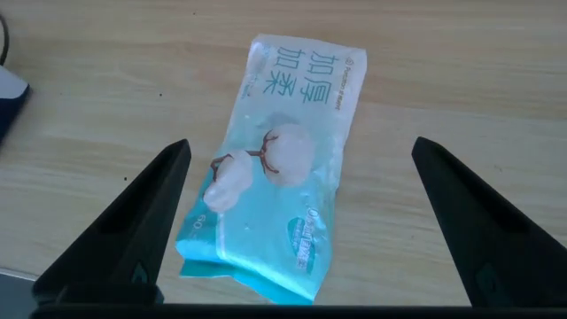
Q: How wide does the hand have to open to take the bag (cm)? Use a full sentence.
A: In reality, the bag is 9.3 cm wide.
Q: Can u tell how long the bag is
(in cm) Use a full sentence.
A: The estimated length of the bag is 20.9 cm.
